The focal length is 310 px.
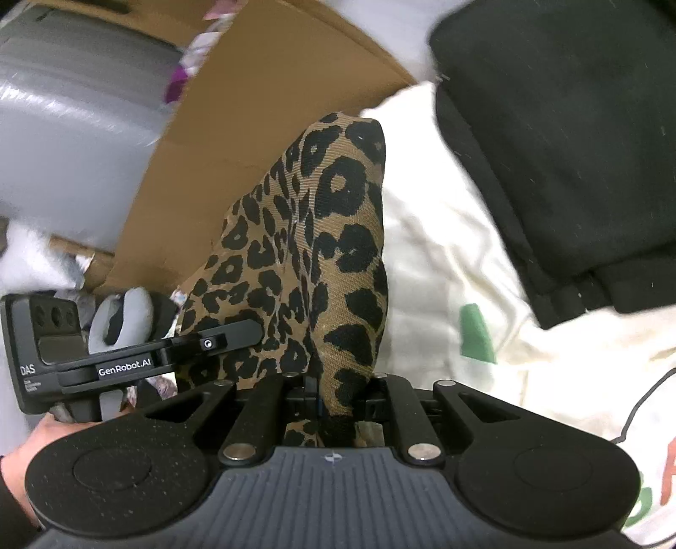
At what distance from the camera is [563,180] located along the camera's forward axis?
134mm

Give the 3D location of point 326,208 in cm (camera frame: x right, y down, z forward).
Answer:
(-0.3, -2.3, 8.8)

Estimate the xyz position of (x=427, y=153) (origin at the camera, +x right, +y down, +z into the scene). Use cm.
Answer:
(7.3, -11.1, 23.4)

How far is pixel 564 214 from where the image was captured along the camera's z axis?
13.5 centimetres

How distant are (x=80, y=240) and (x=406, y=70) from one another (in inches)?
30.44

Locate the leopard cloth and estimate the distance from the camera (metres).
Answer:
[321,237], 0.087 metres

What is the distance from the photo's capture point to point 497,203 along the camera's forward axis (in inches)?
7.17

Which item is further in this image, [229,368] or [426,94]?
[426,94]

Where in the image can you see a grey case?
(64, 127)

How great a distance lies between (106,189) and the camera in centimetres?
46.1

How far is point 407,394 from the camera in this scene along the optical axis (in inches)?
3.25

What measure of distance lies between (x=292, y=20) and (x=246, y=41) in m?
0.044

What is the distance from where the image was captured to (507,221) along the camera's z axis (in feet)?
0.579

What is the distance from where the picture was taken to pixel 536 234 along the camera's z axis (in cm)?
15.5

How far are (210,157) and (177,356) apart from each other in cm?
28.3

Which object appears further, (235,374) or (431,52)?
(431,52)

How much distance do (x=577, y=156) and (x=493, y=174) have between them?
0.065 meters

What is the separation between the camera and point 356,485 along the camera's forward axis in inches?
1.91
